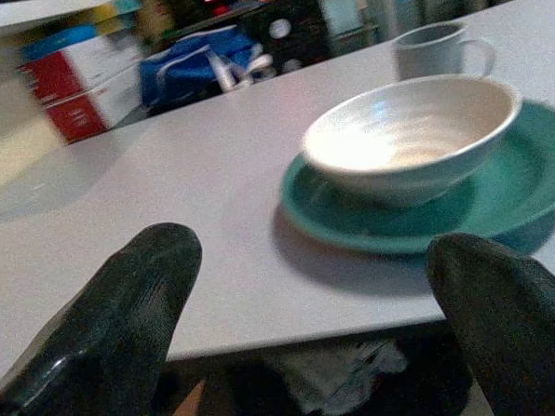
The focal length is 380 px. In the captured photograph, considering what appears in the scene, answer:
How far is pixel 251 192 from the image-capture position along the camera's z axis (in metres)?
0.40

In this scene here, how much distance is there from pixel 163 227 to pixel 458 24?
0.44 metres

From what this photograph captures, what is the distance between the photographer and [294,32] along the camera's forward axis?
1046mm

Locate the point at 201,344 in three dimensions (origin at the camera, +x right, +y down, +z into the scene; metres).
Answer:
(-0.049, 0.089, 0.247)

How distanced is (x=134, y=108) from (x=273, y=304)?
946 mm

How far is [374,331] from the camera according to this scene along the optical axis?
212mm

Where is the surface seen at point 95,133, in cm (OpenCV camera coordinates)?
(-45.5, -18.6, 95.3)

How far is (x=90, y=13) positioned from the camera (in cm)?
93.7

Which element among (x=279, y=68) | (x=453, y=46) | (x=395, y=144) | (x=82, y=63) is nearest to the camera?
(x=395, y=144)

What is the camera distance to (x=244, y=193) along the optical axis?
0.40 metres

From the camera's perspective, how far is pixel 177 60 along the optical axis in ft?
2.85

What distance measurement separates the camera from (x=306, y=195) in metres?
0.32

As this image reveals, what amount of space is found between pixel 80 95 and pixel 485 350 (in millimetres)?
1017

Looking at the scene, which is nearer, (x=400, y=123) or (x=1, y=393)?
(x=1, y=393)

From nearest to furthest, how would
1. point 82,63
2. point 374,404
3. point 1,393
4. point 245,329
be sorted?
point 1,393
point 245,329
point 374,404
point 82,63

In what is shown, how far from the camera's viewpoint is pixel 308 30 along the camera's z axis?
105.0cm

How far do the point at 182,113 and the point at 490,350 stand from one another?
81.5 centimetres

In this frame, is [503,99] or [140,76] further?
[140,76]

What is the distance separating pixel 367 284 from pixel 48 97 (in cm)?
95.9

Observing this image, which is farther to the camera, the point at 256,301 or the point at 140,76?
the point at 140,76

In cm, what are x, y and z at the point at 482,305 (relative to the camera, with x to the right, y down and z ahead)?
(4.3, 2.0, 7.7)

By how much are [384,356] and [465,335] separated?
749 millimetres

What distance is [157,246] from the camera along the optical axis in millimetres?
81
